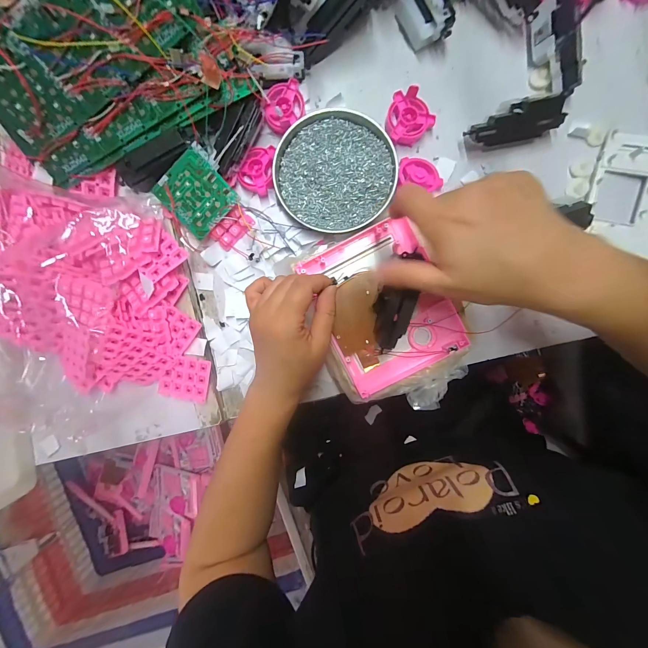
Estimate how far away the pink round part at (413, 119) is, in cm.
32.8
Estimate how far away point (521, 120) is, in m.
0.30
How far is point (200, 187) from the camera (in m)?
0.32
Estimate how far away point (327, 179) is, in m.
0.32
